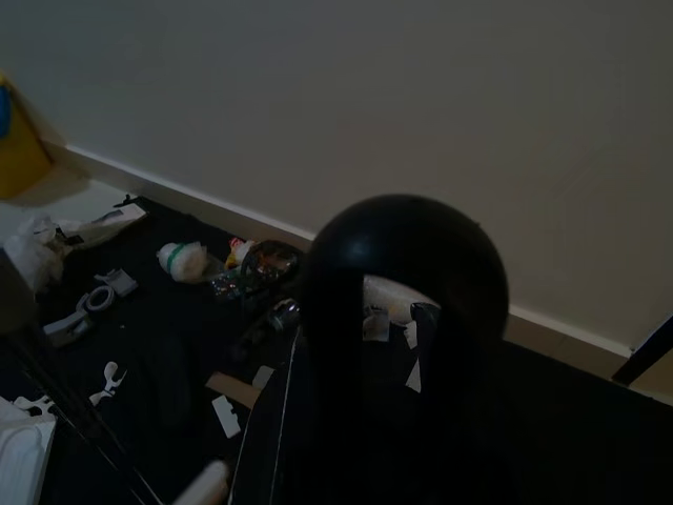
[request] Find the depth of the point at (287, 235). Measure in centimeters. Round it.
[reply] About 79cm from the camera.
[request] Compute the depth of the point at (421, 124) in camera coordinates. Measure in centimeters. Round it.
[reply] Close to 51cm.
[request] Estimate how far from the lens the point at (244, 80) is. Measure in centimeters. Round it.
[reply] About 60cm.
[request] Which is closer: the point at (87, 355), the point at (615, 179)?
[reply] The point at (615, 179), it seems.
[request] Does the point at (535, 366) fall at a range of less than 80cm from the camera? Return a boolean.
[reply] true
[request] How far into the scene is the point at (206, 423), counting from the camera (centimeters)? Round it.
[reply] The camera is 64cm from the point at (206, 423).
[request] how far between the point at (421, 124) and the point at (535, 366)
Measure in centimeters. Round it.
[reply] I'd say 42cm.
